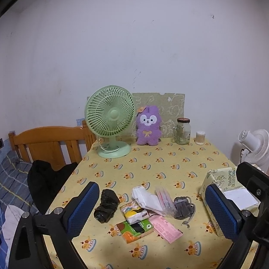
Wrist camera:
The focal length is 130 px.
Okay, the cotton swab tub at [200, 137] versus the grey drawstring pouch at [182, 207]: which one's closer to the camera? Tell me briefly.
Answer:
The grey drawstring pouch.
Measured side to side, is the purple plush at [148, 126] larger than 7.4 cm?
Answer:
Yep
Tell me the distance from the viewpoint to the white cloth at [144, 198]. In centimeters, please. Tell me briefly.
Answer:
29.4 cm, roughly.
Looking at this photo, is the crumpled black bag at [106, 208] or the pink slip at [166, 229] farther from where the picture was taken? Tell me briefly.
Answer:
The crumpled black bag, by depth.
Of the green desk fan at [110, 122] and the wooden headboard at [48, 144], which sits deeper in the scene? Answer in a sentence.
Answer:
The wooden headboard is the farther one.
